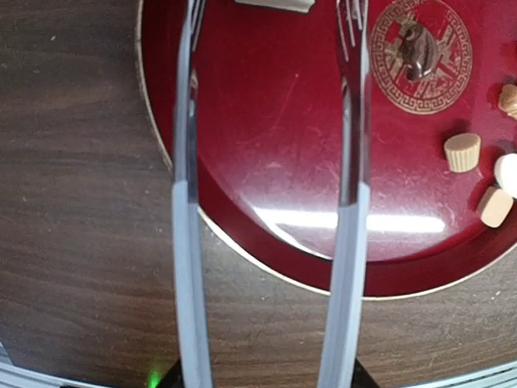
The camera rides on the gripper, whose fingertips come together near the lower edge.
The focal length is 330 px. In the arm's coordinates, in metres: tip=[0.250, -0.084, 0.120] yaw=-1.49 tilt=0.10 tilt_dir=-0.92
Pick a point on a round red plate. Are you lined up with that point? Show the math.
Round red plate: pixel (269, 98)
Where the gripper would land: (252, 228)
Offset right in the image ≈ 0.010 m
Offset up in the image ≈ 0.070 m
Image right, in the arm's axes = (cos(yaw), sin(yaw)) = (cos(-1.49), sin(-1.49)) = (0.081, -0.997)
Image up, in the arm's axes = (-sin(yaw), cos(yaw)) = (0.997, 0.081)
Move = offset right · image right + offset up · image up = 0.010 · (0.081, -0.997) + 0.070 · (0.997, 0.081) = (0.071, -0.004) m
Target = tip + move = (0.250, -0.084) + (0.071, -0.004) = (0.321, -0.088) m
Length of the move = √(0.071² + (-0.004)²) = 0.071 m
Lined up (within 0.02 m)? 0.071 ≥ 0.02, so no
